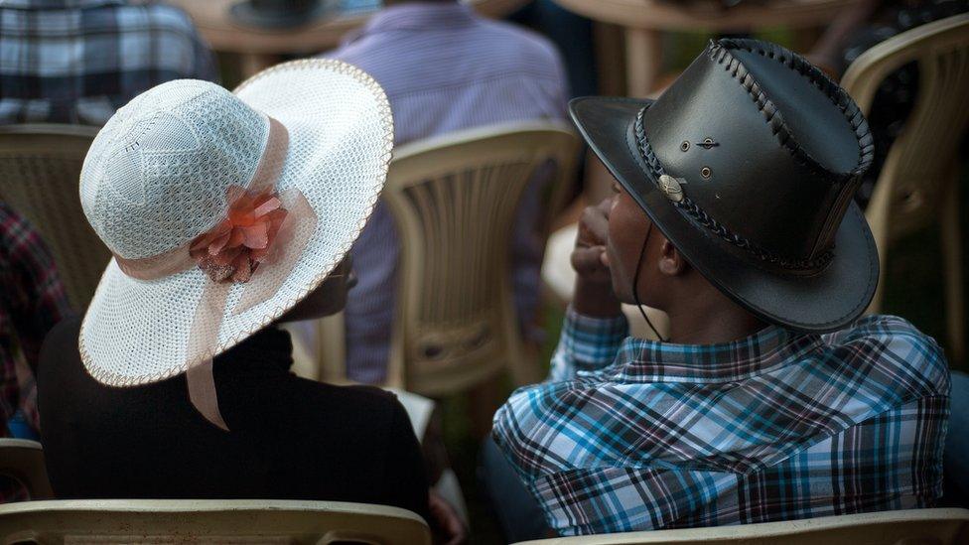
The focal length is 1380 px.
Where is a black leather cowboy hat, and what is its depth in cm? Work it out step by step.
Location: (752, 179)
Edge pixels: (665, 92), (868, 301)
Size in pixels = √((868 - 665)² + (301 - 92)²) = 291 px
Physical size ≈ 27.4 cm
Distance = focal length × physical size / size in pixels = 1380 × 27.4 / 291 = 129.9 cm
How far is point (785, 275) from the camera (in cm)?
130.9
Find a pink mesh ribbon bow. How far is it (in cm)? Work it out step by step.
Location: (240, 236)
Edge pixels: (208, 277), (275, 193)
Size in pixels = √((275 - 208)² + (277 - 193)²) = 107 px
Physical size ≈ 10.7 cm
Distance = focal length × physical size / size in pixels = 1380 × 10.7 / 107 = 138.0 cm
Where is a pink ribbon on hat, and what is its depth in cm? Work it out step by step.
Location: (236, 260)
Edge pixels: (189, 397), (287, 132)
Size in pixels = √((287 - 189)² + (397 - 132)²) = 283 px
Physical size ≈ 28.2 cm
Distance = focal length × physical size / size in pixels = 1380 × 28.2 / 283 = 137.5 cm
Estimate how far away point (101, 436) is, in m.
1.354
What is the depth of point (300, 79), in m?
1.561
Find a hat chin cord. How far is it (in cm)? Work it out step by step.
Location: (637, 283)
Edge pixels: (649, 223), (660, 341)
Size in pixels = √((660 - 649)² + (341 - 223)²) = 119 px
Physical size ≈ 12.0 cm
Distance = focal length × physical size / size in pixels = 1380 × 12.0 / 119 = 139.2 cm
